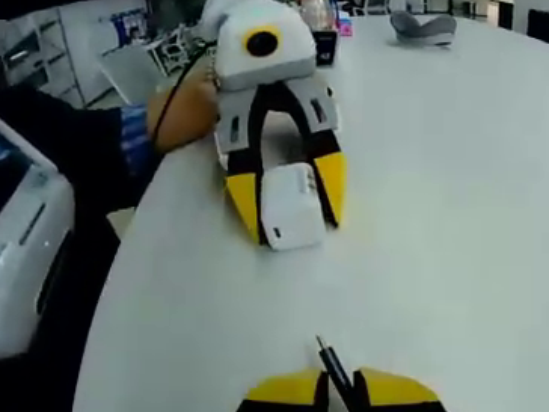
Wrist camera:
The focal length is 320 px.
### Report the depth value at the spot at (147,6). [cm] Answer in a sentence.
Measured from the camera, the spot at (147,6) is 526.8 centimetres away.

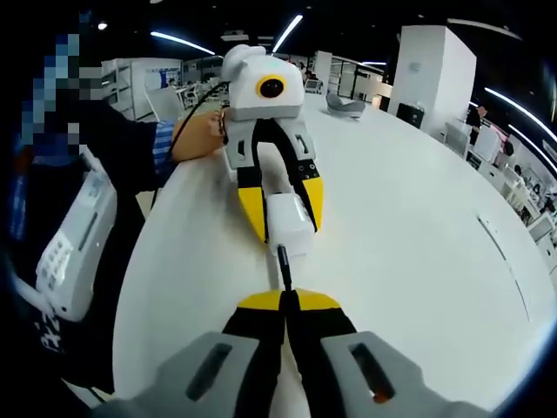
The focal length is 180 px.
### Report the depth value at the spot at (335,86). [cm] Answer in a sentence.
Measured from the camera, the spot at (335,86) is 539.7 centimetres away.

